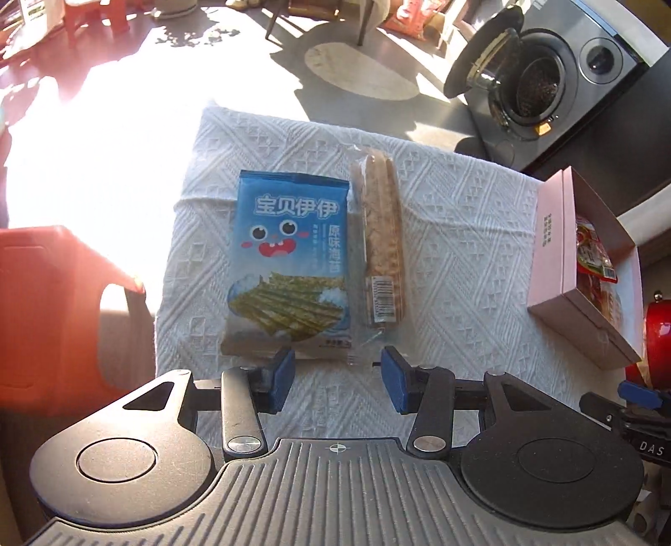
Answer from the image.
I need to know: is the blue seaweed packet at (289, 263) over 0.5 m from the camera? no
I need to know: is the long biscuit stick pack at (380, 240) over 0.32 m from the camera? no
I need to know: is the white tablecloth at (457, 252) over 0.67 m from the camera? no
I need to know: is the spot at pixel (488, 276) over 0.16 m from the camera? yes
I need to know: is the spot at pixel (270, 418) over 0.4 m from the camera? no
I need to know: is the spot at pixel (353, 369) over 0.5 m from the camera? no
